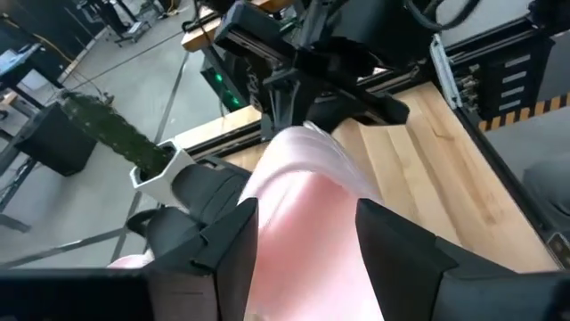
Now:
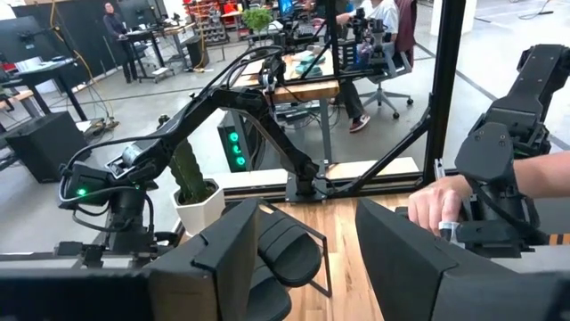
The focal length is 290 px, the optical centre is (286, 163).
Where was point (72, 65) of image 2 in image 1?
[41, 51]
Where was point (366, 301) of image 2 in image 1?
hidden
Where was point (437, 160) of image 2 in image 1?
[434, 39]
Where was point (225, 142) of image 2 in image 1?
[215, 84]
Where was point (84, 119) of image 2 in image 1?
hidden
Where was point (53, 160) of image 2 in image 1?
[65, 153]
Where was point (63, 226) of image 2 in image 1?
[98, 210]
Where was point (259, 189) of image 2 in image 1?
[234, 134]
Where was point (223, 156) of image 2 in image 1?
[217, 100]
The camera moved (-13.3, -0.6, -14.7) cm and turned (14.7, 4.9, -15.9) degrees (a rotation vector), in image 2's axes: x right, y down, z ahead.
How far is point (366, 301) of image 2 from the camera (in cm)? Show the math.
Same point in image 1: hidden, so can't triangulate
Depth ~ 60.2 cm
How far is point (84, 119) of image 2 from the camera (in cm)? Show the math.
Same point in image 1: hidden, so can't triangulate
Depth ~ 420.7 cm
